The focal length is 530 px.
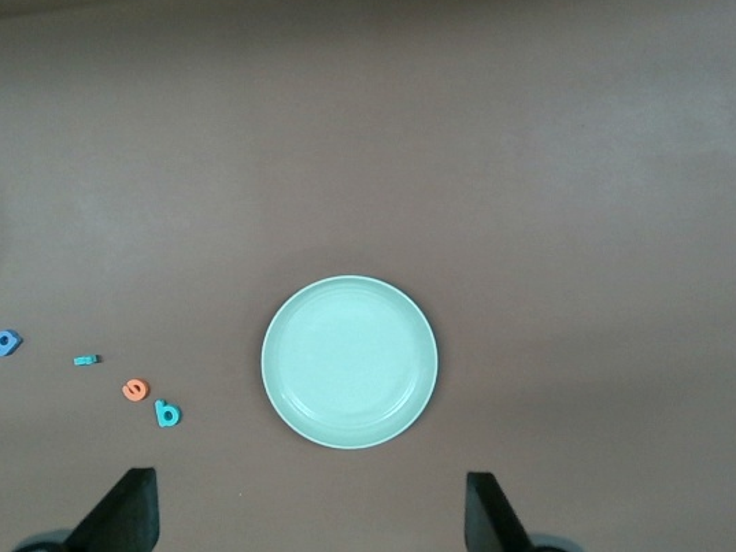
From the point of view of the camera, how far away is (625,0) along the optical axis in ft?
2.01

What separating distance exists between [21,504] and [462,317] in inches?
22.77

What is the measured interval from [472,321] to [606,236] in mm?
184

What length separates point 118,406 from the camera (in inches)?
24.22

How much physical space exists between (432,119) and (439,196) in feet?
0.29

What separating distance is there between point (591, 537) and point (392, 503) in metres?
0.25

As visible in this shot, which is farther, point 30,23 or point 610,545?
point 610,545

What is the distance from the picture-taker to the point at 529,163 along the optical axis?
61.6 centimetres

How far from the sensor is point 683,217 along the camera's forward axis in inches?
24.59

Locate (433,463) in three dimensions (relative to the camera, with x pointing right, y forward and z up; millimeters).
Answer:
(78, 629, -225)

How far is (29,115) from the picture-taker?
59.6 cm

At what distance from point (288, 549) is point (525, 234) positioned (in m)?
0.47

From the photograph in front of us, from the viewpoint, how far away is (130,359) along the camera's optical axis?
2.011ft

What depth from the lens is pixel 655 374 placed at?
63.2 cm

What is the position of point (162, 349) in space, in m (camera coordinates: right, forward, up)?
(-0.242, 0.614, -0.087)

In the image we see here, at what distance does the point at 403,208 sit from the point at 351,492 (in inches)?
13.50

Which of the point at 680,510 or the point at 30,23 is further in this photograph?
the point at 680,510

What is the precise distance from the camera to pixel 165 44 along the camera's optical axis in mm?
597

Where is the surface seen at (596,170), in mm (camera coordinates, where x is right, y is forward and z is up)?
(263, 619, 121)

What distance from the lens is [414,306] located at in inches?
23.45
